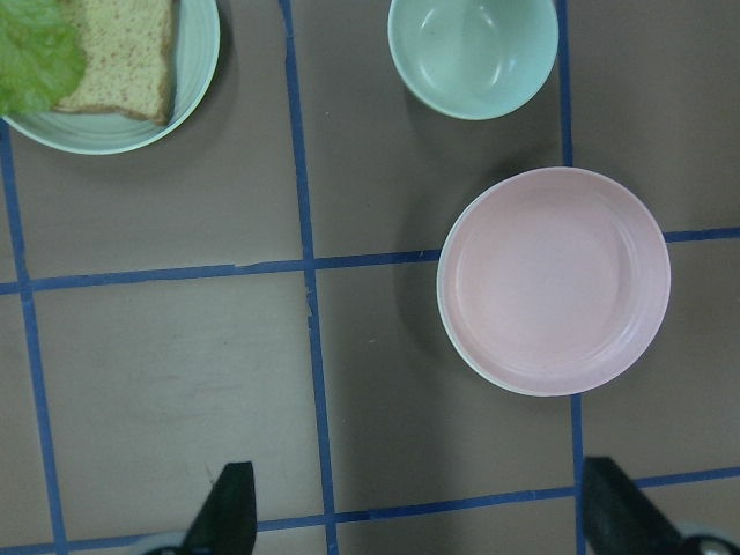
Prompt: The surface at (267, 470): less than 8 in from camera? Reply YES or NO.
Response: NO

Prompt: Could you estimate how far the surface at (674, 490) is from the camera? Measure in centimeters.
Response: It's about 53.2 cm away.

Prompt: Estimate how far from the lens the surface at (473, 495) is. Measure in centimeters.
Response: 51.3 cm or so.

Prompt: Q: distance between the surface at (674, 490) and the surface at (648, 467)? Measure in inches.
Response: I'd say 1.5 in.

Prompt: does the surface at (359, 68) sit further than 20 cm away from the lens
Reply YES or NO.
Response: YES

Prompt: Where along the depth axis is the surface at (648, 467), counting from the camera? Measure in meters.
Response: The surface at (648, 467) sits about 0.527 m away.

